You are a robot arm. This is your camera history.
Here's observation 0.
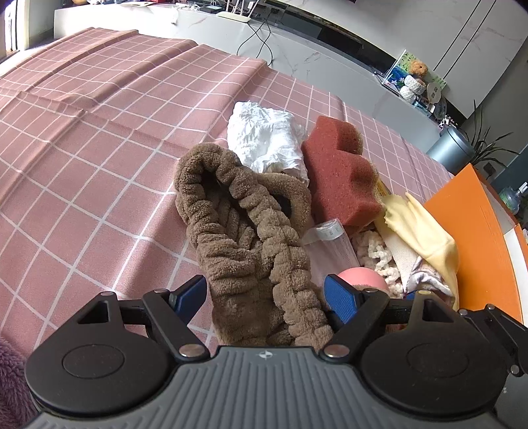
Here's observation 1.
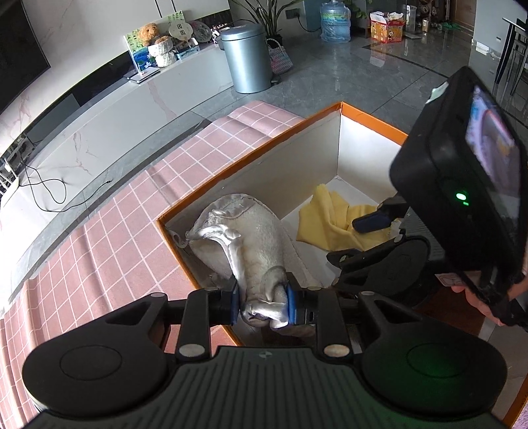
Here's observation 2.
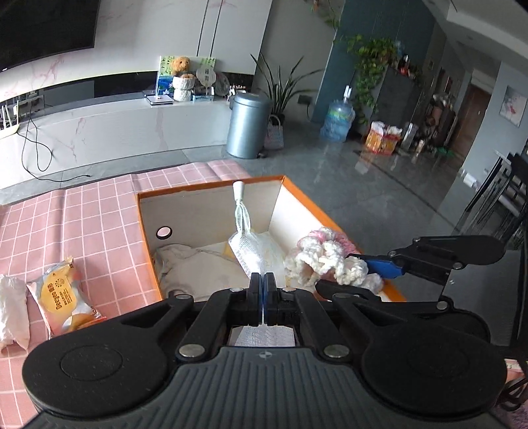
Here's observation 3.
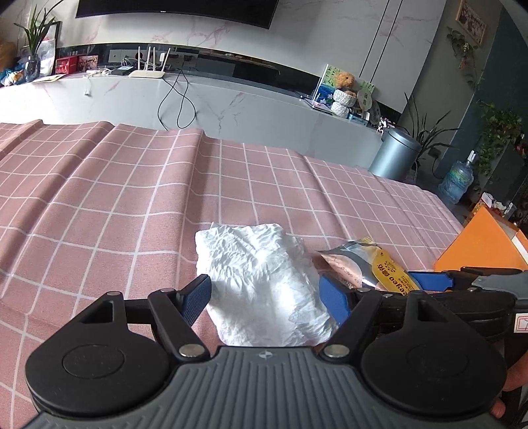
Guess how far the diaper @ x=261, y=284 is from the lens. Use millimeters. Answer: Its depth is about 165 millimetres.
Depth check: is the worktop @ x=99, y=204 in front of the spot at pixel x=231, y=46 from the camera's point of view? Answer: Yes
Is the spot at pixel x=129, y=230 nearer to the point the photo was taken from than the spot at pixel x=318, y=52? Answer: Yes
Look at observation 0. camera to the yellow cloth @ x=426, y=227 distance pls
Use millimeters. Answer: Looks like 174 millimetres.
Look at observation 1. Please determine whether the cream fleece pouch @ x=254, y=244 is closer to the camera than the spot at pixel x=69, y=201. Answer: Yes
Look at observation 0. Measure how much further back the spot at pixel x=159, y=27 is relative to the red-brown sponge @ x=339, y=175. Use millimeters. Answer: 882 millimetres more distance.
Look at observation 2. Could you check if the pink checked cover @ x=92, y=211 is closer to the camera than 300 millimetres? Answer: No
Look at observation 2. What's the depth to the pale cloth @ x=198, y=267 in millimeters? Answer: 286 millimetres or so.
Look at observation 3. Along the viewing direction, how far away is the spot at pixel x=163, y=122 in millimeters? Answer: Maybe 1214 millimetres.
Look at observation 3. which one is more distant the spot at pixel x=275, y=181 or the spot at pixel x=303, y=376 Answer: The spot at pixel x=275, y=181 sits farther back.
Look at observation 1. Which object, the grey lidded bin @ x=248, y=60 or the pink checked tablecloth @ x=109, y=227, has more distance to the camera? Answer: My answer is the grey lidded bin.
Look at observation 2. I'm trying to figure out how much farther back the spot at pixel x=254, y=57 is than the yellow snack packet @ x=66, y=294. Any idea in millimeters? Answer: Depth difference is 1361 millimetres.
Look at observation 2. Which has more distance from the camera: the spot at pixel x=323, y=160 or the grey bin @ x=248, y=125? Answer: I think the spot at pixel x=323, y=160.
